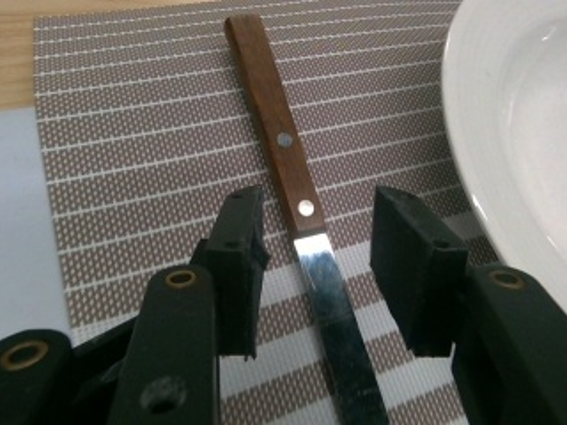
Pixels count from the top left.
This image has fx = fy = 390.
Which is at a greater distance from the camera, the white plate at (562, 160) or the striped placemat at (144, 144)?
(a) the striped placemat
(b) the white plate
Answer: b
i need the depth for the point at (82, 316)
(a) 0.119 m
(b) 0.230 m
(c) 0.445 m
(d) 0.061 m
Answer: a
If I drew a straight line from the striped placemat at (144, 144) to the point at (215, 158), how long would it be?
(a) 0.027 m
(b) 0.041 m
Answer: a
Estimate the distance that separates the point at (353, 213) and the white plate at (562, 160).
(a) 0.178 m
(b) 0.298 m
(c) 0.107 m
(d) 0.064 m
Answer: c
How much is the distance from the point at (190, 158) to the point at (89, 363)?
(a) 0.093 m
(b) 0.058 m
Answer: a
